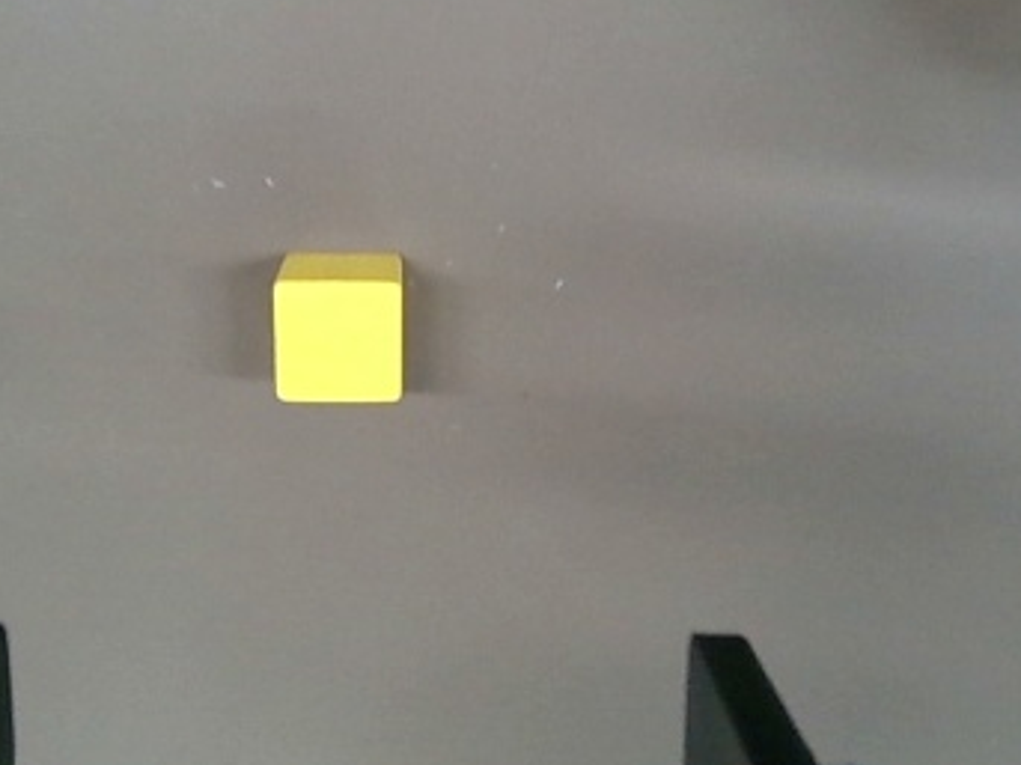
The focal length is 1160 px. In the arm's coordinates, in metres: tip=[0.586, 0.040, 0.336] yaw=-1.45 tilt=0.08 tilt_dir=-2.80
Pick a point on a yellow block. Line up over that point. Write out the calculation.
Yellow block: at (340, 299)
Spot straight below the gripper: (389, 234)
Offset right in the picture ≈ -0.018 m
Offset up in the picture ≈ -0.016 m
Picture right, in the arm's axes = (cos(yaw), sin(yaw)) = (cos(-1.45), sin(-1.45)) = (0.121, -0.993)
Picture up, in the arm's axes = (-sin(yaw), cos(yaw)) = (0.993, 0.121)
Move = offset right × picture right + offset up × picture up = -0.018 × (0.121, -0.993) + (-0.016) × (0.993, 0.121) = (-0.018, 0.016) m
New position = tip + move = (0.586, 0.040) + (-0.018, 0.016) = (0.568, 0.056) m
Distance to move = √((-0.018)² + 0.016²) = 0.024 m
Lined up before the move (within 0.02 m)? 0.024 ≥ 0.02, so no
